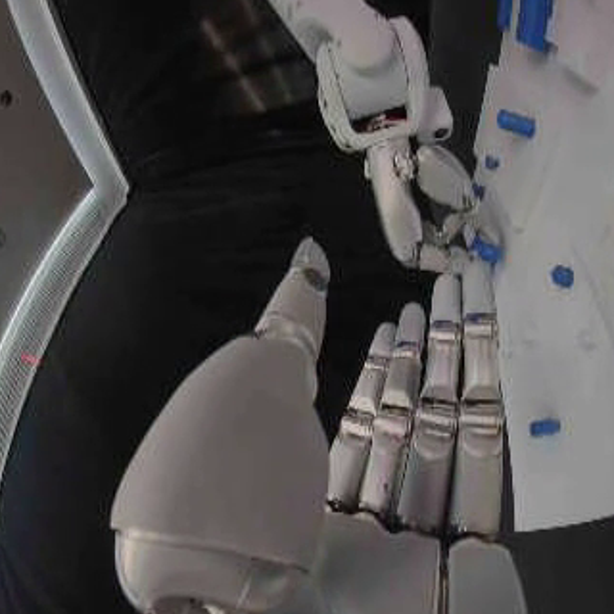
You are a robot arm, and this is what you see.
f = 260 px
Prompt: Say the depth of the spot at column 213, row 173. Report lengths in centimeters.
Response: 133 centimeters

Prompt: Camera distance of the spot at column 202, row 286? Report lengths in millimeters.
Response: 926 millimeters

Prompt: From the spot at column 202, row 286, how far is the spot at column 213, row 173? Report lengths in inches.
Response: 27 inches

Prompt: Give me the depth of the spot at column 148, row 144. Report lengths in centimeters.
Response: 130 centimeters

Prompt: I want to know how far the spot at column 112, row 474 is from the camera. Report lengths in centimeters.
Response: 59 centimeters

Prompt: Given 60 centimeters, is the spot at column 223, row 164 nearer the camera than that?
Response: Nope

